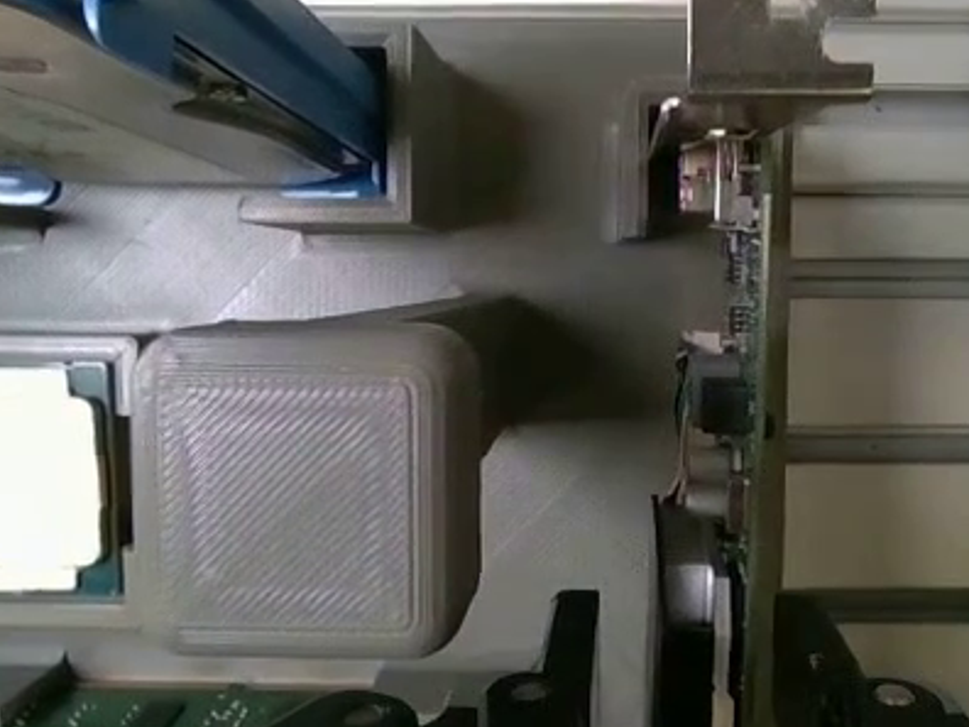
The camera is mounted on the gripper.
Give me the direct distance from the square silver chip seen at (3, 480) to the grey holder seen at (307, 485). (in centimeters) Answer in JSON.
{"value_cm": 16.7}
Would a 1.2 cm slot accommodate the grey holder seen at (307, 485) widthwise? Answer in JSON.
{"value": false}
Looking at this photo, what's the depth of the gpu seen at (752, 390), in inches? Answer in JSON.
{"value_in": 5.7}
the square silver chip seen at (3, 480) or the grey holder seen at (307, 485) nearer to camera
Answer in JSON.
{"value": "grey holder"}
